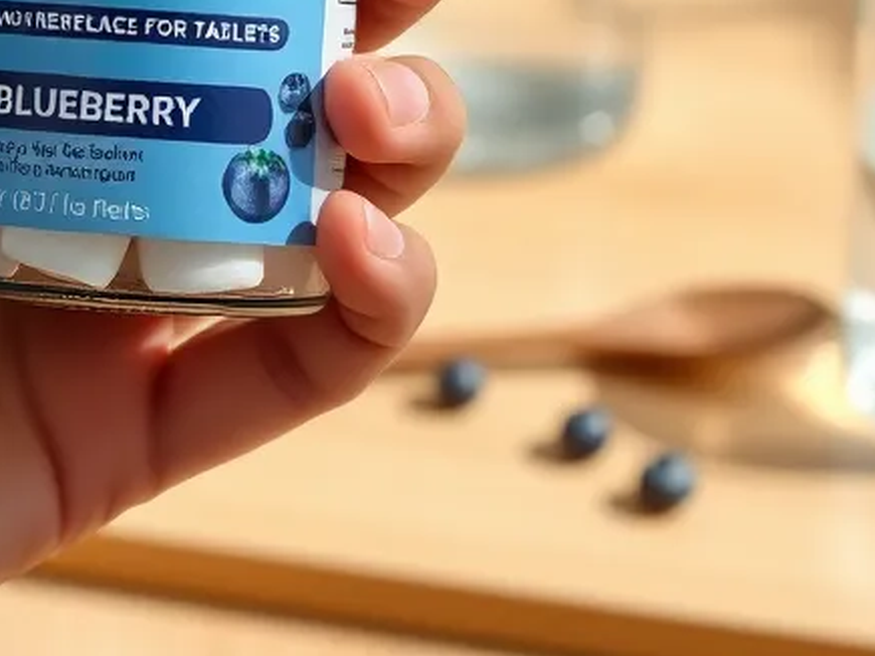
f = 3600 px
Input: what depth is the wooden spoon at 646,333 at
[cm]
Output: around 61.1 centimetres
